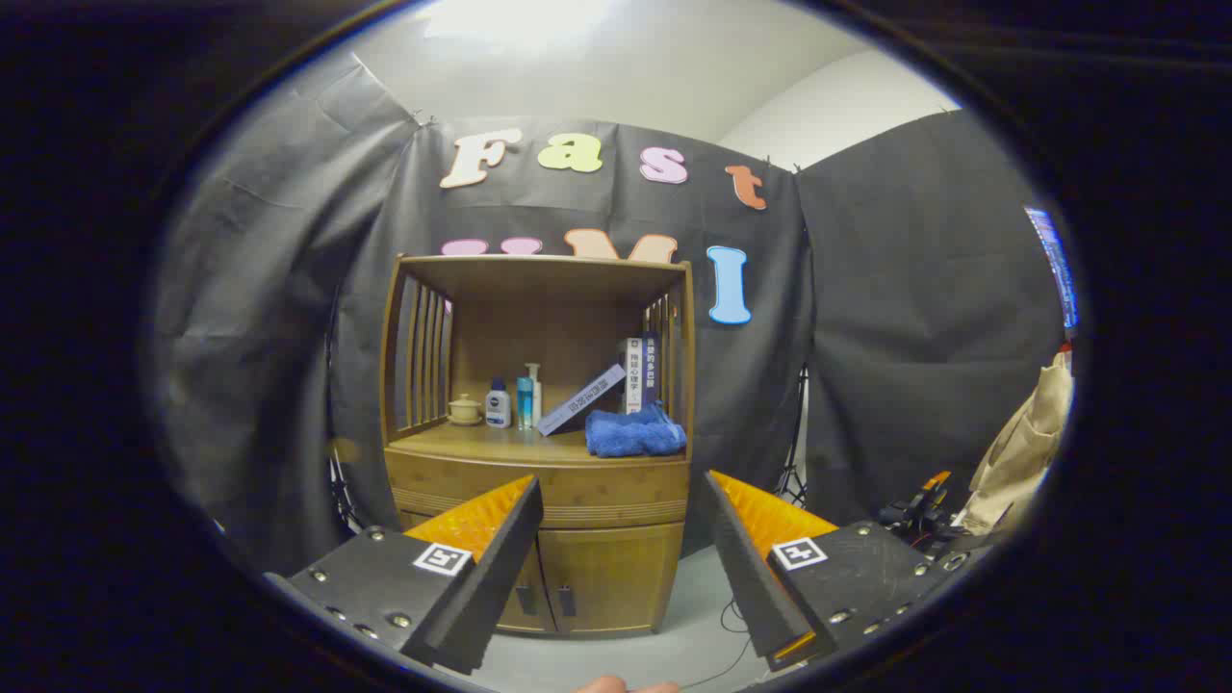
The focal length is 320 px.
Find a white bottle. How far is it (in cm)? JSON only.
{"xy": [498, 407], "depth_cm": 72.4}
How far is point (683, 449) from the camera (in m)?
0.521
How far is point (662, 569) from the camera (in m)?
0.511
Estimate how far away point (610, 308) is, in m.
0.885
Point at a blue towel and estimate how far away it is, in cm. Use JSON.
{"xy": [622, 434], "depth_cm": 51.2}
